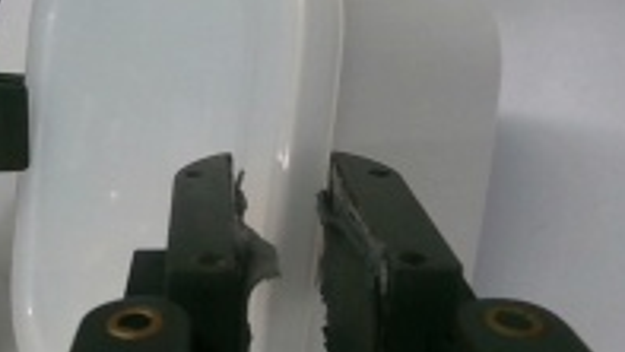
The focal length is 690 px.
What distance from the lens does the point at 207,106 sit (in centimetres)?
12.9

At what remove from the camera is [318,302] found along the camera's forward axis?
0.345 feet

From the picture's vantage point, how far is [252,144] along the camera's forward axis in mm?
108

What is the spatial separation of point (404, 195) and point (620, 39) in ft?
0.37

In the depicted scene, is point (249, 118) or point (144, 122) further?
point (144, 122)

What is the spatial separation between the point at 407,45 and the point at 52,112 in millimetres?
103

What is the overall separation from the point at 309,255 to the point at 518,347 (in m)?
0.04

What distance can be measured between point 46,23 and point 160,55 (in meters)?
0.06

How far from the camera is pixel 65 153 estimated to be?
178 mm

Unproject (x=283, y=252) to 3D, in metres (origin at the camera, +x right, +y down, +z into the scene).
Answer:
(-0.004, 0.011, 0.101)

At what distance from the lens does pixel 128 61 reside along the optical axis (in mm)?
159

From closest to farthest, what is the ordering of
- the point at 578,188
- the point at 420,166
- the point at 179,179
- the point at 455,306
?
the point at 455,306, the point at 179,179, the point at 420,166, the point at 578,188

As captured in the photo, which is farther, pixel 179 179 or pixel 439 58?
pixel 439 58

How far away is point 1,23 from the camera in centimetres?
47.8

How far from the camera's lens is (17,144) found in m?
0.18

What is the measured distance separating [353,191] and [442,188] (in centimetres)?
6.3

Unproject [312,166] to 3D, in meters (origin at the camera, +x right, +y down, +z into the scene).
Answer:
(0.000, -0.001, 0.102)

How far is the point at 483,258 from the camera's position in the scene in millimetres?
177

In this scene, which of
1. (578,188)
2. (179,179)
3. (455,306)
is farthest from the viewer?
(578,188)

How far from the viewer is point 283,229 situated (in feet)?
0.33

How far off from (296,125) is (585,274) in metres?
0.09

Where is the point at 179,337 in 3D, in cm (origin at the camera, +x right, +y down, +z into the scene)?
(-1.3, 1.6, 6.5)
